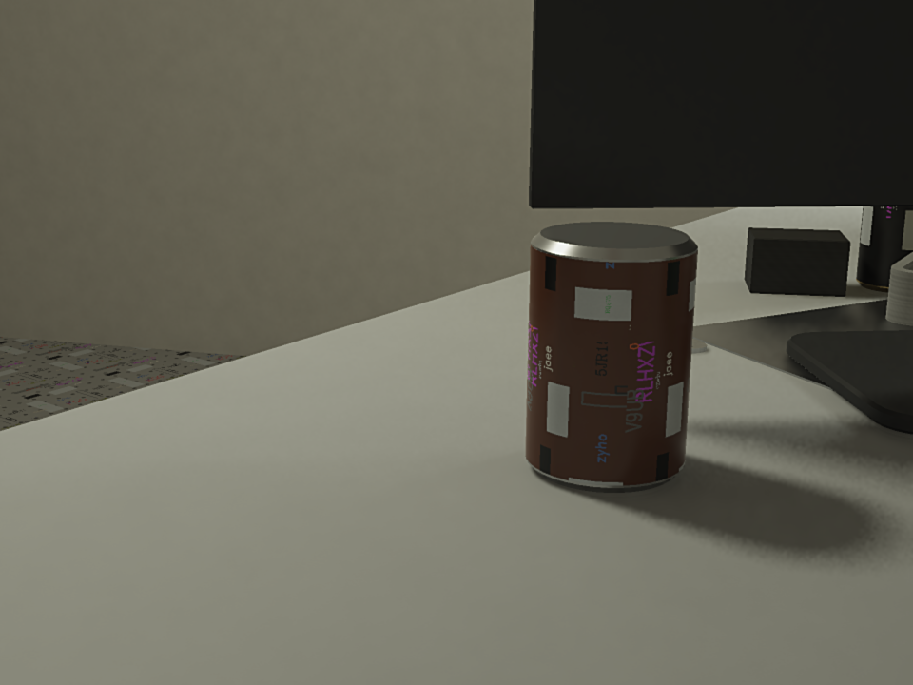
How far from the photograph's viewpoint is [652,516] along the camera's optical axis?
522 mm

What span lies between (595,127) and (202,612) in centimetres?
33.2

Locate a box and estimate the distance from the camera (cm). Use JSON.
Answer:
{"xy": [797, 262], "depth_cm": 91.5}

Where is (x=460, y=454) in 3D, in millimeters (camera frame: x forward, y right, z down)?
(591, 2, 54)

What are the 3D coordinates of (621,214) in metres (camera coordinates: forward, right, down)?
(3.432, 0.460, -0.356)

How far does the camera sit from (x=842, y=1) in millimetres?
635

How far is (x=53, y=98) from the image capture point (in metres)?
3.742

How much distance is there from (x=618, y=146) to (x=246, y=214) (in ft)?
10.320

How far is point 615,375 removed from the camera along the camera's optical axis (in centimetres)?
52.8

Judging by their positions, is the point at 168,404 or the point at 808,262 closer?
the point at 168,404

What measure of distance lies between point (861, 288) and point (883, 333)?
0.181 metres

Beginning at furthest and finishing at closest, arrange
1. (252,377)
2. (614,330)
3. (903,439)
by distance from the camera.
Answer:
(252,377) > (903,439) > (614,330)

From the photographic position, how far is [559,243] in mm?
529

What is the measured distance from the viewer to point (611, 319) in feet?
1.710

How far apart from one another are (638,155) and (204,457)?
27.0cm

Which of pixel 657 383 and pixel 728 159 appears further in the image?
pixel 728 159

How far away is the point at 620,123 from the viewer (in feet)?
2.098

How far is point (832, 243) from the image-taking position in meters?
0.908
